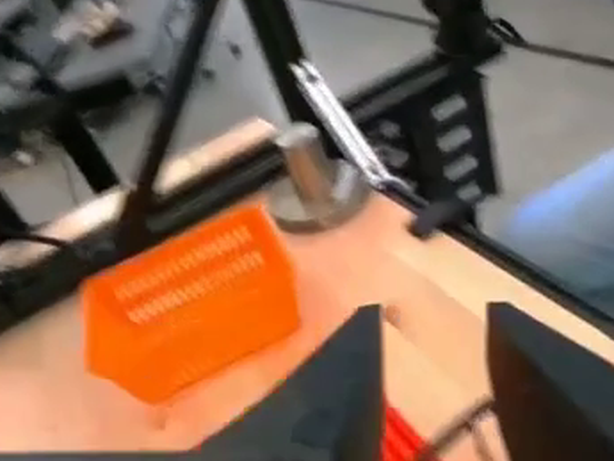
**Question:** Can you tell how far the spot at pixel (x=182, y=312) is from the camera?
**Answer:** 49.1 cm.

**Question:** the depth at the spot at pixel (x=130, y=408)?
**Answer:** 42.9 cm.

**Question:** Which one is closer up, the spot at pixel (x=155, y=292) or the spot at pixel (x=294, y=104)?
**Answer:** The spot at pixel (x=155, y=292).

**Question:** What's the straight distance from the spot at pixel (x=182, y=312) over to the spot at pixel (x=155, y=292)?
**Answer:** 2.7 cm.

